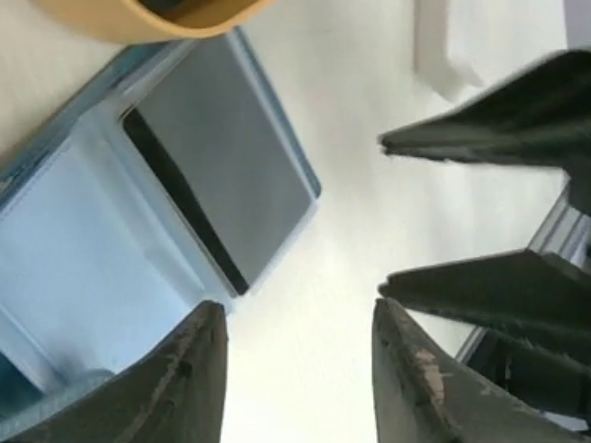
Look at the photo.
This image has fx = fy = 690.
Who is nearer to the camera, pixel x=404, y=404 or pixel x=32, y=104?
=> Pixel x=404, y=404
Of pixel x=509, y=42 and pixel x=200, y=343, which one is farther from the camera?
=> Pixel x=509, y=42
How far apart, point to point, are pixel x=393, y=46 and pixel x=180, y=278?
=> Around 18.8 cm
